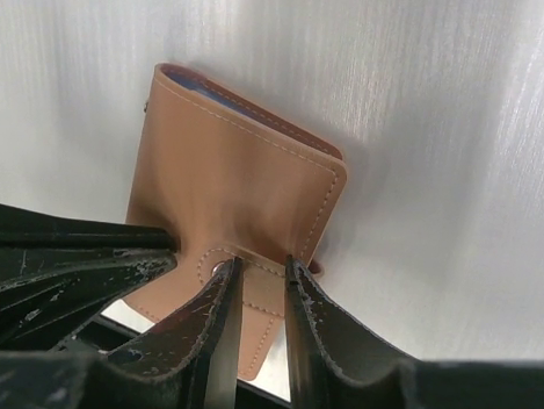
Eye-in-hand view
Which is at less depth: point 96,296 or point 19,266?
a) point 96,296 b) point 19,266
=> b
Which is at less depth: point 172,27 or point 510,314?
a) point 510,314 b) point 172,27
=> a
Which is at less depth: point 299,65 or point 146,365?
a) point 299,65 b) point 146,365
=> b
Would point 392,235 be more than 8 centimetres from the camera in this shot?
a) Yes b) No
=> a
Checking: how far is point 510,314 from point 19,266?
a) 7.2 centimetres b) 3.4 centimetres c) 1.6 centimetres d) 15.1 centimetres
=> d
